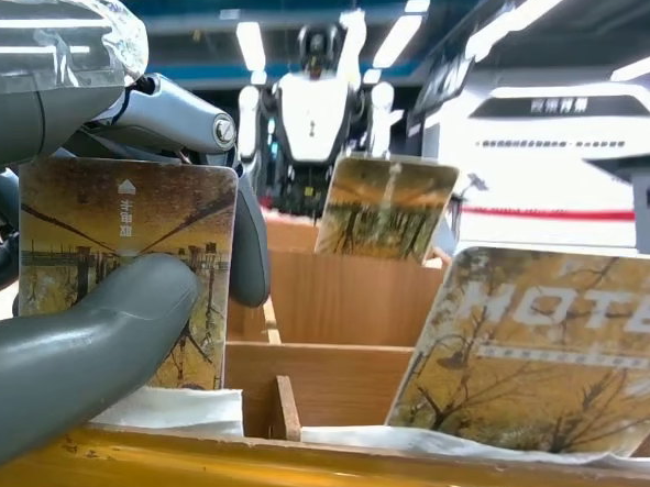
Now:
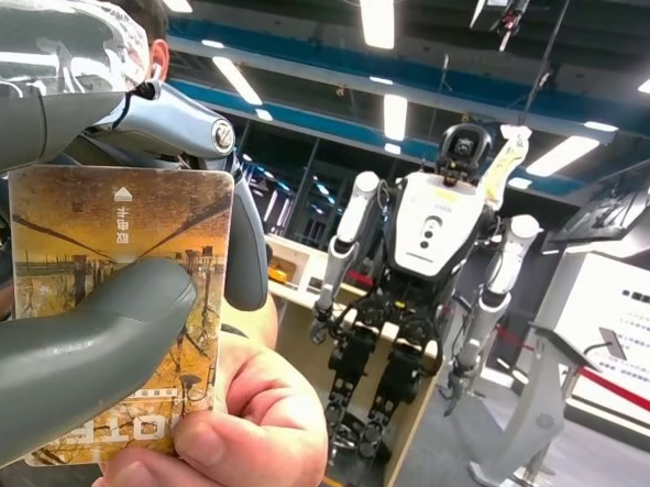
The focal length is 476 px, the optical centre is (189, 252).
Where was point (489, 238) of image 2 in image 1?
[359, 113]
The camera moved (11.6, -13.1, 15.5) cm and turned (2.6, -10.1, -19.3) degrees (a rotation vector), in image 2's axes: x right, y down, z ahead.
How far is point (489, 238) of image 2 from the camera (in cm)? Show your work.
Match in image 1: (359, 113)
Lens distortion: small
With the camera's turn undone = (359, 113) rotated by (-2.6, 10.1, 19.3) degrees = (495, 208)
Parallax in y = 208 − 238 = -30 px
Pixels from centre = 208 − 252 = -44 px
Depth = (focal length × move down − pixels from centre × move ahead) / parallax = (476 × (-13.1) − (-44) × 15.5) / (-30) = (-6235.6 − (-682)) / (-30) = -5553.6 / (-30) = 185.1 cm
